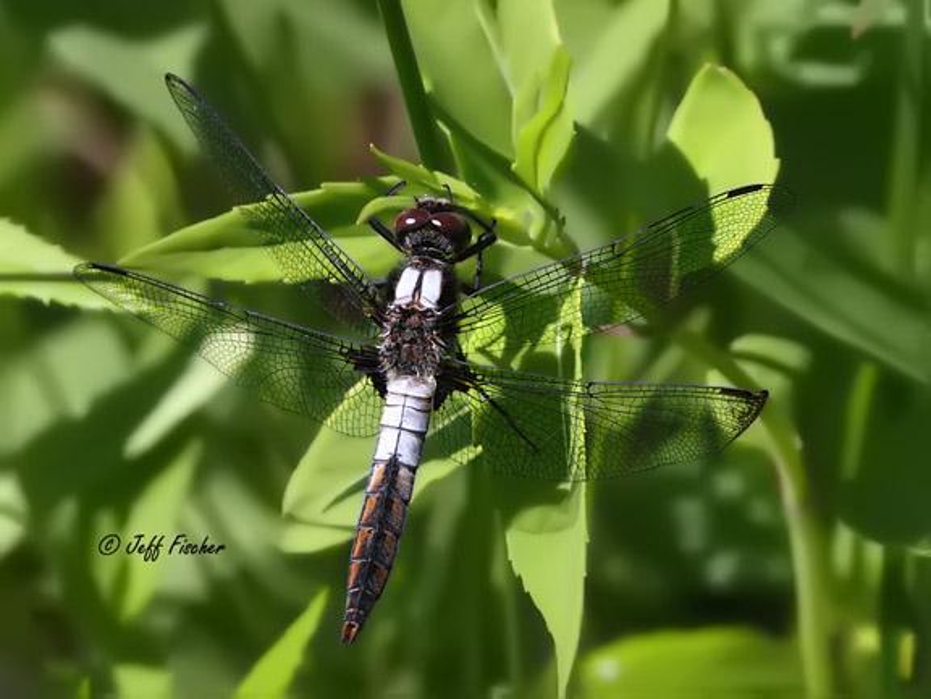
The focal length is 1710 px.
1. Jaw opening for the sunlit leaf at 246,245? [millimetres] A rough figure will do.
7
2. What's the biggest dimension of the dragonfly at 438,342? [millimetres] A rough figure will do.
63
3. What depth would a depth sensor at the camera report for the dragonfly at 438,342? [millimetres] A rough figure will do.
156
